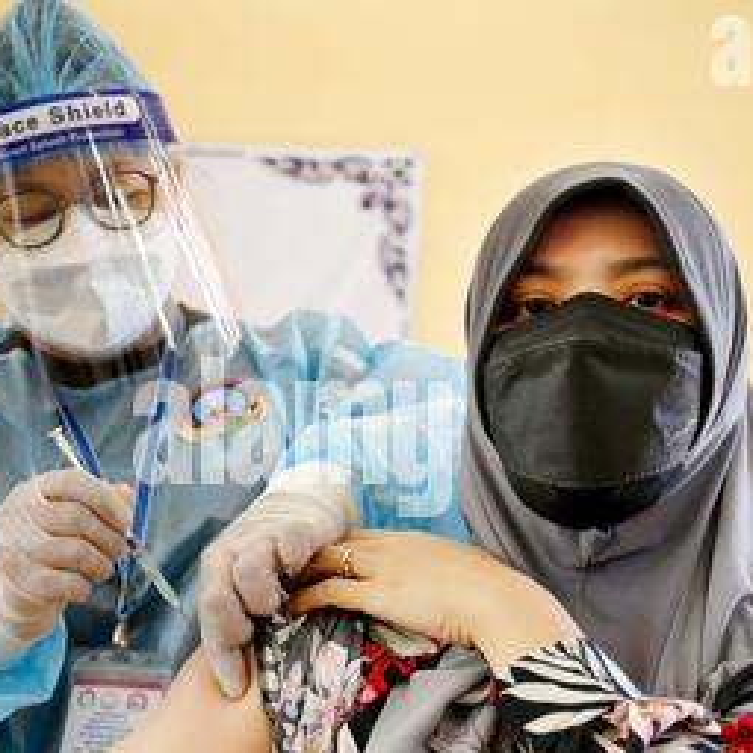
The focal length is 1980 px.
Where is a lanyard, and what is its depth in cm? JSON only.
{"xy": [143, 488], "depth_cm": 150.6}
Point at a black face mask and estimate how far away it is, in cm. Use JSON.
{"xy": [592, 408], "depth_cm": 125.4}
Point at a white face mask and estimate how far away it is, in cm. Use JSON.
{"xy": [87, 284], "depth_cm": 148.5}
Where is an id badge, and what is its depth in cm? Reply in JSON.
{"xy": [107, 704], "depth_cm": 148.1}
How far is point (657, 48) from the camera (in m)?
1.838
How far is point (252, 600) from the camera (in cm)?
129.0
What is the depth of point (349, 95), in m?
1.945
